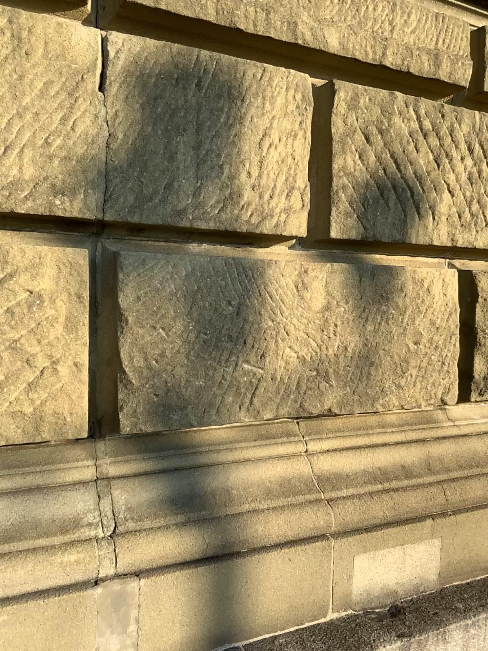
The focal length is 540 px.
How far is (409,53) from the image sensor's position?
1.62m

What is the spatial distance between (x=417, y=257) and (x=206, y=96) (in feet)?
2.73

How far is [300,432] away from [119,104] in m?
1.02

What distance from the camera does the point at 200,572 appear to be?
1301mm

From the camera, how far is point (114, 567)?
1.21 m

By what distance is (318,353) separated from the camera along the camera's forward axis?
5.05ft

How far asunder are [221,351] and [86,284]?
1.24 ft

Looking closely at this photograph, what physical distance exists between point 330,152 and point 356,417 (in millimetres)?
809

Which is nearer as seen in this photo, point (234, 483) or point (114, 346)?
point (114, 346)

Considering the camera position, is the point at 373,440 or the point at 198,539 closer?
the point at 198,539

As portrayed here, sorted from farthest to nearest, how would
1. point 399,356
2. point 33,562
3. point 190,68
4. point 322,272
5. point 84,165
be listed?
point 399,356, point 322,272, point 190,68, point 84,165, point 33,562

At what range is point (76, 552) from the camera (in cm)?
118

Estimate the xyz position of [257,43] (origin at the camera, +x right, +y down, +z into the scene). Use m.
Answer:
(0.04, -0.74, 1.47)

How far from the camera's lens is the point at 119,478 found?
1.34 metres

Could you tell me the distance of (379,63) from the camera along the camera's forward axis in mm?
1591

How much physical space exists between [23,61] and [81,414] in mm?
808

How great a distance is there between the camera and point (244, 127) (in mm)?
1406

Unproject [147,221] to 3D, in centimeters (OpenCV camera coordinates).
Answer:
(-23, -23, 130)

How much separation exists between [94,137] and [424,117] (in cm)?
101

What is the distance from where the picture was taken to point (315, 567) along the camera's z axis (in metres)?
1.45

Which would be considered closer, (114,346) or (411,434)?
(114,346)

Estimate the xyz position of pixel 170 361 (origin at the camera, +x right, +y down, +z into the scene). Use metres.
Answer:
(-0.18, 0.11, 1.35)

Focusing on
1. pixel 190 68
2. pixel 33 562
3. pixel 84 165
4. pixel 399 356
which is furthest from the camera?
pixel 399 356
